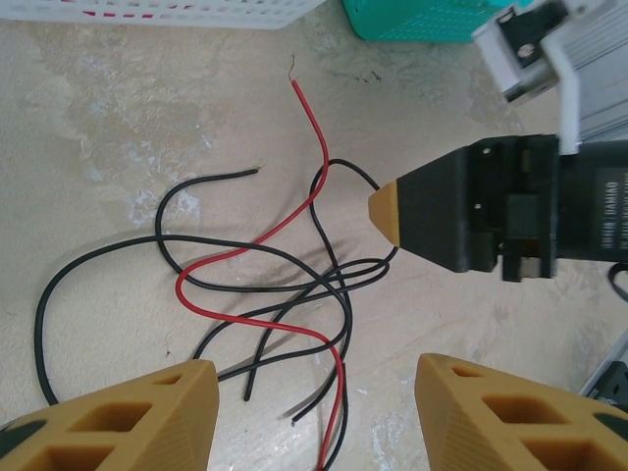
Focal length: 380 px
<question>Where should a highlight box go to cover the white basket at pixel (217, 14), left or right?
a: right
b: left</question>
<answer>b</answer>
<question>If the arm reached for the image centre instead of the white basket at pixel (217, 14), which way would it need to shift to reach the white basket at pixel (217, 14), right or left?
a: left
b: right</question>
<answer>a</answer>
